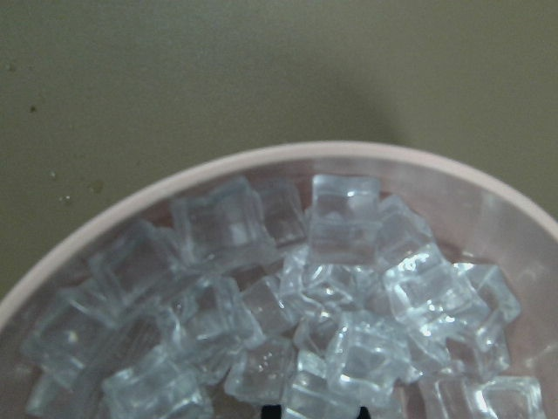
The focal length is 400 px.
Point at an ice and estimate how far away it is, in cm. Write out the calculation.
Location: (274, 360)
Edge pixels: (248, 401), (274, 337)
Span in the image = √((274 − 248)² + (401 − 337)²) = 69 px
Physical span ≈ 2.7 cm
Distance = focal length × physical span ÷ span in the image = 400 × 2.7 ÷ 69 = 15.7 cm
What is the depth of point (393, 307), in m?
0.143
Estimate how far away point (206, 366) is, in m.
0.145
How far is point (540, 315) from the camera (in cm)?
14.0
